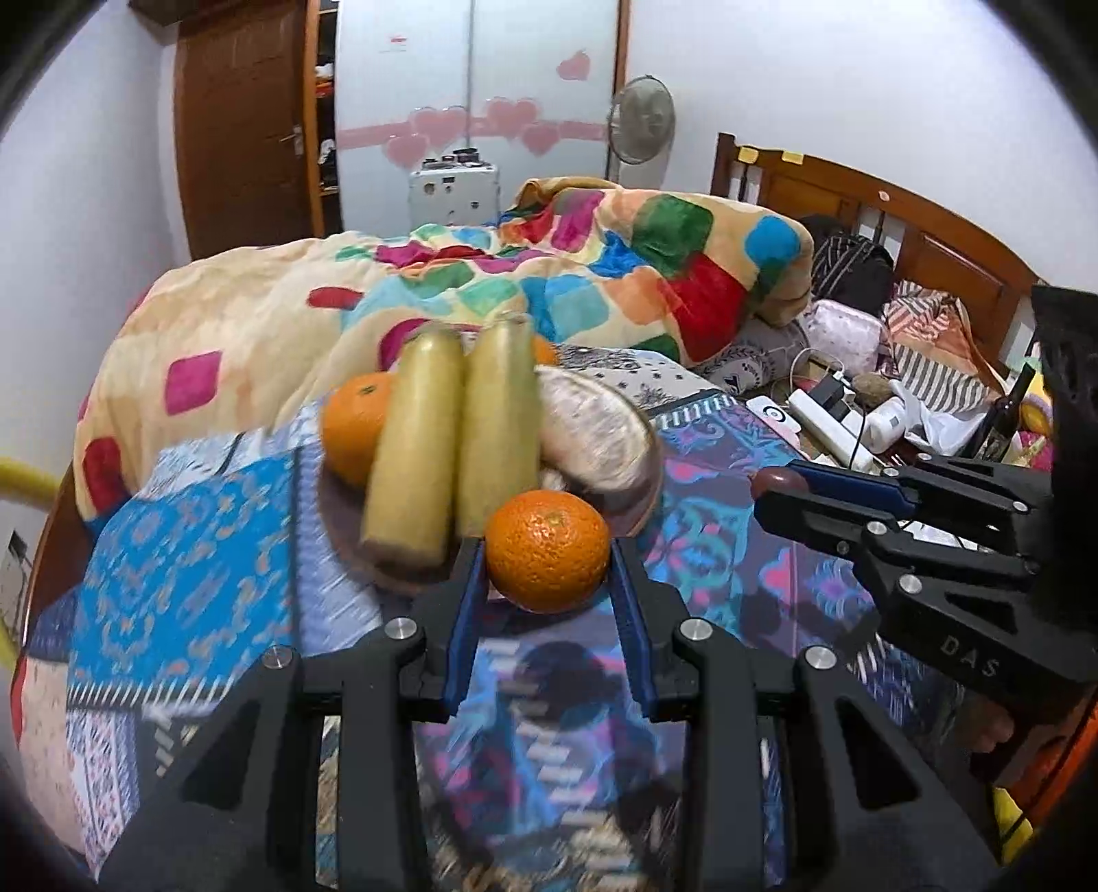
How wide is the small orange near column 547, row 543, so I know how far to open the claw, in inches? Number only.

1.3

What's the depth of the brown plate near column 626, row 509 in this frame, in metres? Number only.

0.200

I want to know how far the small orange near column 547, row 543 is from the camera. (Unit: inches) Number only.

4.2

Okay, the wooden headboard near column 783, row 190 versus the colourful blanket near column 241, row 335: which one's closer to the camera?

colourful blanket

